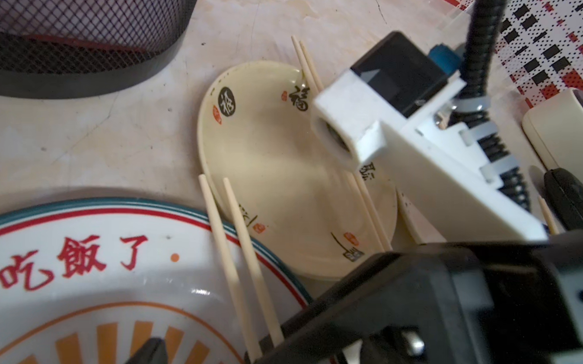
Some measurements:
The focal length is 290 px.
<question>How much depth separates the point at (x=519, y=122) from the point at (x=560, y=17)?
(A) 105 millimetres
(B) 199 millimetres</question>
<answer>(A) 105 millimetres</answer>
<question>I'd like to know which is nearer the camera: the point at (x=8, y=247) or the point at (x=176, y=120).
(A) the point at (x=8, y=247)
(B) the point at (x=176, y=120)</question>
<answer>(A) the point at (x=8, y=247)</answer>
<question>If you stretched a string from the point at (x=79, y=272) straight to the point at (x=176, y=120), how long would it be?
(A) 95 millimetres
(B) 210 millimetres</question>
<answer>(A) 95 millimetres</answer>
